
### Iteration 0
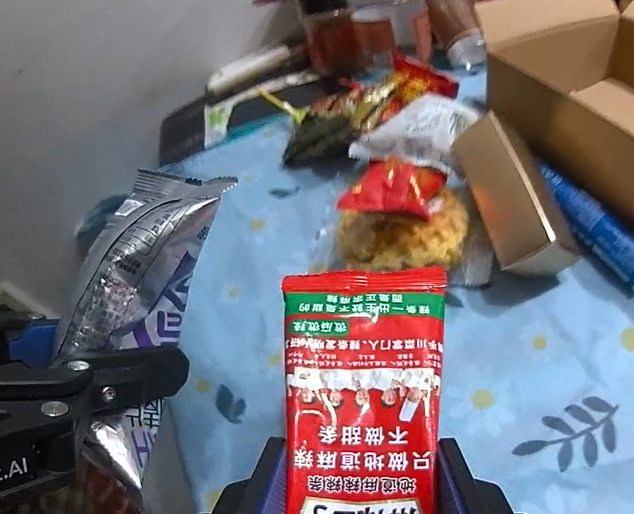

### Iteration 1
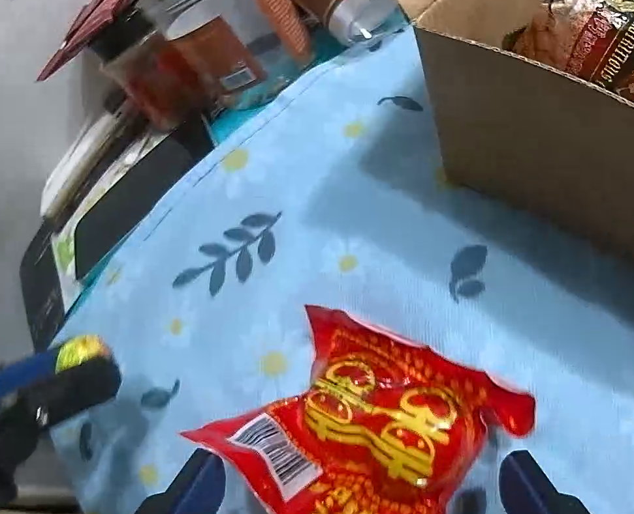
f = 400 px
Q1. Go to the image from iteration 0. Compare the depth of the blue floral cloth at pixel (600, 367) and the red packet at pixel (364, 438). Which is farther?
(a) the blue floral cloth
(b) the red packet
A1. (a) the blue floral cloth

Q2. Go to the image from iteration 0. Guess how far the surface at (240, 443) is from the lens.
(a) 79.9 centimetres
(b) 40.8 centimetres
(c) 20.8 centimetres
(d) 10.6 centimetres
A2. (c) 20.8 centimetres

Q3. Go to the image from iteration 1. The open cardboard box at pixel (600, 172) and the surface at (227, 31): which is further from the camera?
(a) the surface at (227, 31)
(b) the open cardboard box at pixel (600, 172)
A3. (a) the surface at (227, 31)

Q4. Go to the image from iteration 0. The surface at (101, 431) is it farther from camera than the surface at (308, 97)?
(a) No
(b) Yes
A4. (a) No

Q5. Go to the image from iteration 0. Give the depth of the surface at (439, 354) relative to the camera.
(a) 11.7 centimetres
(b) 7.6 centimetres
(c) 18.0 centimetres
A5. (a) 11.7 centimetres

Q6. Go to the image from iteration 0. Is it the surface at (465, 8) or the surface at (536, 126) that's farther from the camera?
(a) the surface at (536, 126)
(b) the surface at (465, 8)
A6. (b) the surface at (465, 8)

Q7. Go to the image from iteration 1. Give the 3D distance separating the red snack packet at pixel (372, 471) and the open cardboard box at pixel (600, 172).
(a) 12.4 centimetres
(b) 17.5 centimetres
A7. (a) 12.4 centimetres

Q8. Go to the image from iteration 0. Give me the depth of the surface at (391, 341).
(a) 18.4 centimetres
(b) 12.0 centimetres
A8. (b) 12.0 centimetres

